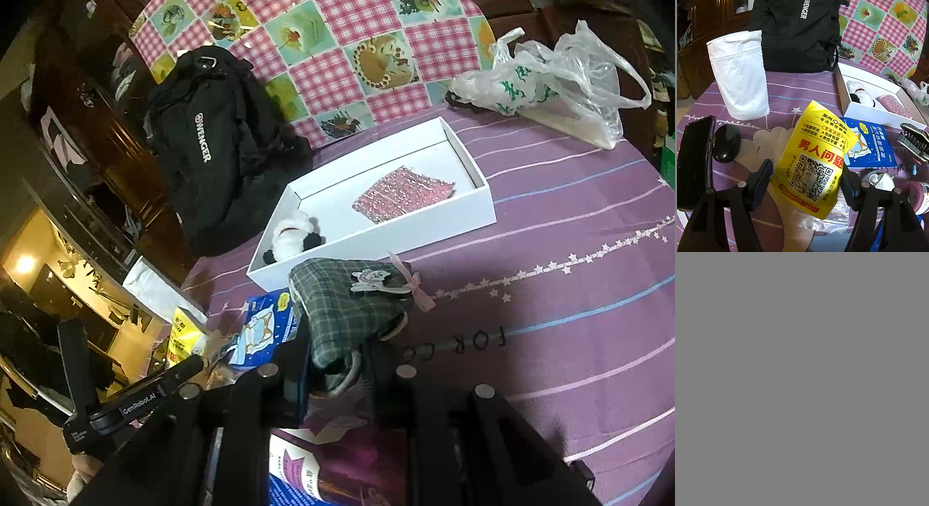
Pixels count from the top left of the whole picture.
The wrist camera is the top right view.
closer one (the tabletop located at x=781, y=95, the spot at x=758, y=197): spot at x=758, y=197
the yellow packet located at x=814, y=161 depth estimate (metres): 0.09
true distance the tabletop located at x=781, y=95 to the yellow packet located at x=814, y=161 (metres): 0.18
